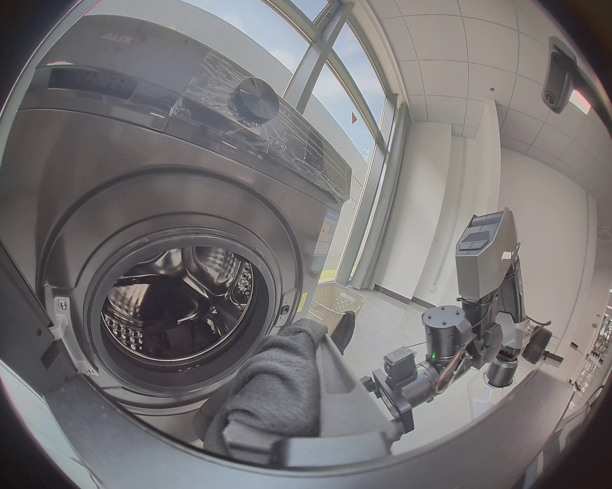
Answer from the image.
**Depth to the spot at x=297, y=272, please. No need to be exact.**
It's roughly 35 cm from the lens.

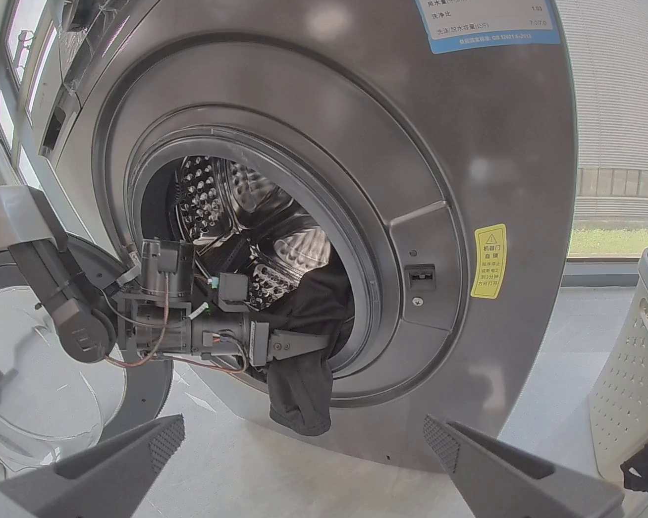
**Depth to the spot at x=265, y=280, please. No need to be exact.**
It's roughly 61 cm from the lens.

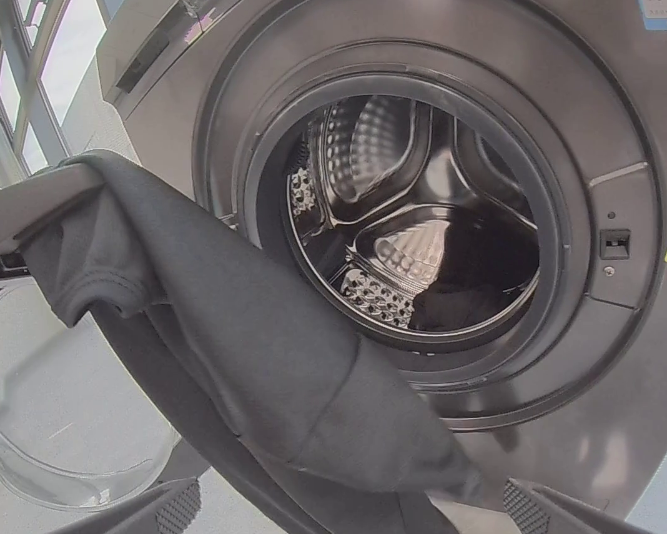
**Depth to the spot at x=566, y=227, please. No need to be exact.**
It's roughly 20 cm from the lens.

